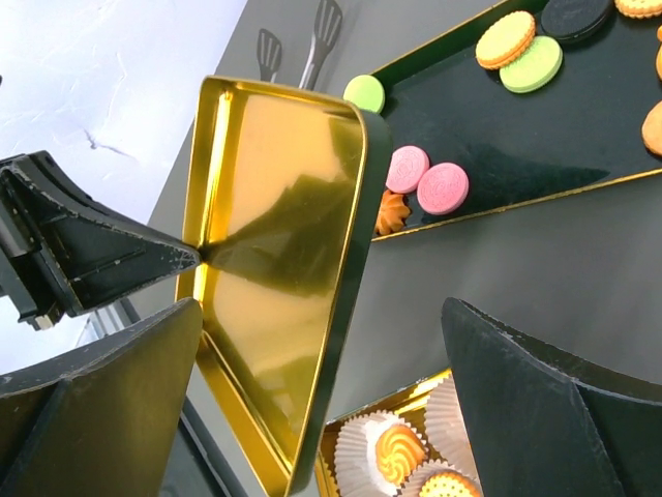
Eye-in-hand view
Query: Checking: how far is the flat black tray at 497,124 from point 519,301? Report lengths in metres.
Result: Roughly 0.146 m.
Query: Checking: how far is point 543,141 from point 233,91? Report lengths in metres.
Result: Roughly 0.225 m.
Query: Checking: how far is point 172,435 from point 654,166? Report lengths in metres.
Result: Roughly 0.301 m.
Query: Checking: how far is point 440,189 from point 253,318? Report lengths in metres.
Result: Roughly 0.192 m.
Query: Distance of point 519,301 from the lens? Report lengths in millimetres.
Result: Its depth is about 284 mm.
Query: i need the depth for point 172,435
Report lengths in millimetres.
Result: 122 mm or so.
